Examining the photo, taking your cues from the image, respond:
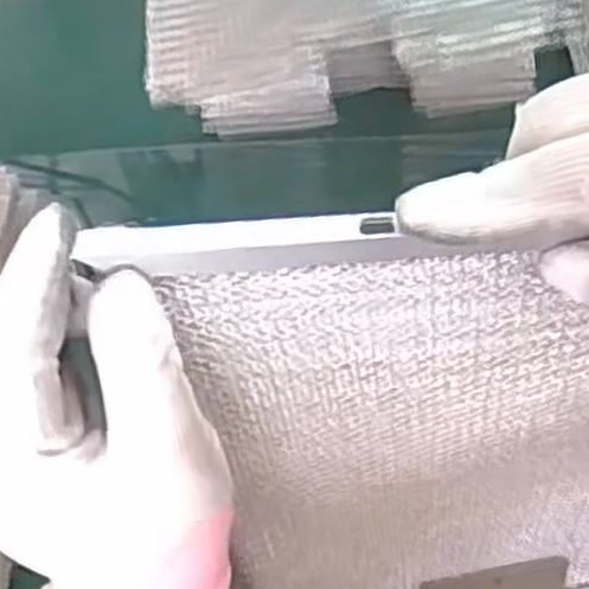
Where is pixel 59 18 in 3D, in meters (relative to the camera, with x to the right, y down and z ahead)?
(-0.225, -0.268, 1.017)

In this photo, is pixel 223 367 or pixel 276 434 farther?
pixel 276 434

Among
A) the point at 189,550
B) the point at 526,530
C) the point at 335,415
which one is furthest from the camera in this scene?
the point at 526,530

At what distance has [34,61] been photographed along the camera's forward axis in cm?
102.4

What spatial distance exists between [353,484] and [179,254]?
15.1cm

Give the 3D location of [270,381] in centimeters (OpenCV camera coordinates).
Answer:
(-0.8, 3.1, 33.1)

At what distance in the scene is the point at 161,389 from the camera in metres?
0.285

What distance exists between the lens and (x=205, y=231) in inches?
11.11

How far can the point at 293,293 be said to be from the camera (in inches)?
11.68

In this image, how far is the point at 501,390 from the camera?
0.339 metres

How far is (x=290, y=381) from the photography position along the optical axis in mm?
331

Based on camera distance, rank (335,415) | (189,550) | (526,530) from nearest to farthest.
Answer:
(189,550), (335,415), (526,530)

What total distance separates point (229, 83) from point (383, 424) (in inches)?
15.47

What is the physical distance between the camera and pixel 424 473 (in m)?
0.386

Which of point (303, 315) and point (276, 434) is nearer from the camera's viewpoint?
point (303, 315)

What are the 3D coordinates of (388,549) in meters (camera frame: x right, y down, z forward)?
(0.046, 0.127, 0.454)

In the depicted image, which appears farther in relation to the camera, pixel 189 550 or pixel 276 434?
pixel 276 434

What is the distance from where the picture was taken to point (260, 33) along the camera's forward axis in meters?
0.695

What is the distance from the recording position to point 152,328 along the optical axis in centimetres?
28.2

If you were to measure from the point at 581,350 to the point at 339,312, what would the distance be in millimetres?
90

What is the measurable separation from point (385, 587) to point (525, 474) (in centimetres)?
12.7

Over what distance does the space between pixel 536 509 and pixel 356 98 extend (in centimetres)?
46.8

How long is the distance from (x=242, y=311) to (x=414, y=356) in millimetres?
62
